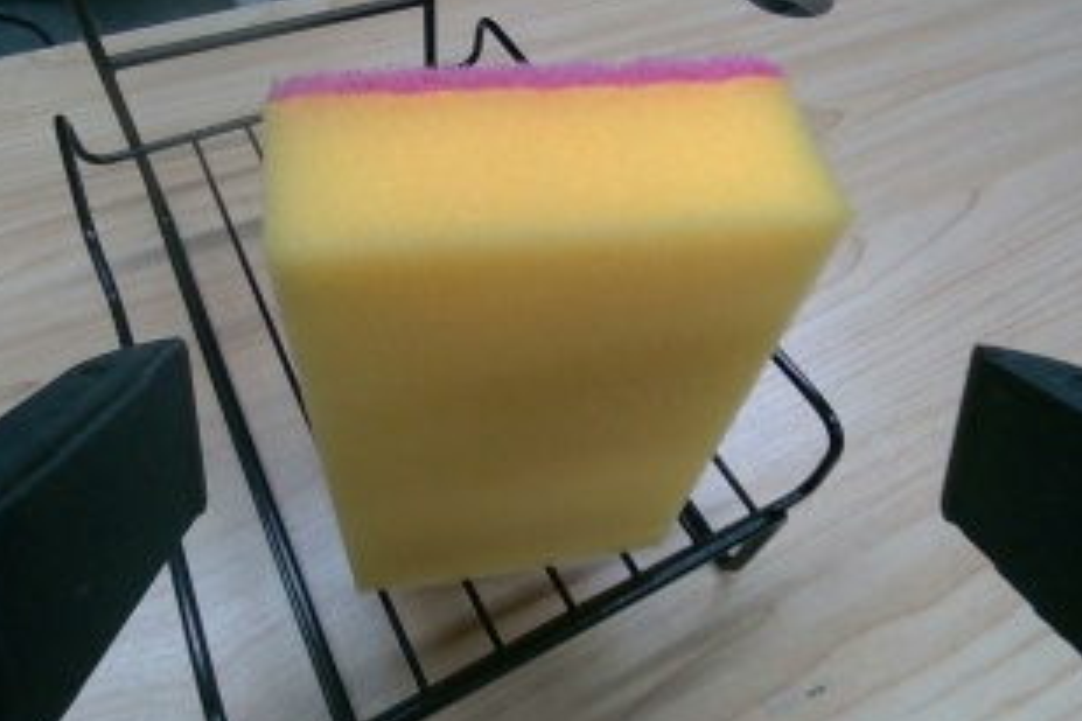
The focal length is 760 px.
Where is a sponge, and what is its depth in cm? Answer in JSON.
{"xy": [558, 225], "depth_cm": 8.7}
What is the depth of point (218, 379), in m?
0.231
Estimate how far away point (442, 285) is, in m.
0.088
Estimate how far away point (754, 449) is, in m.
0.231
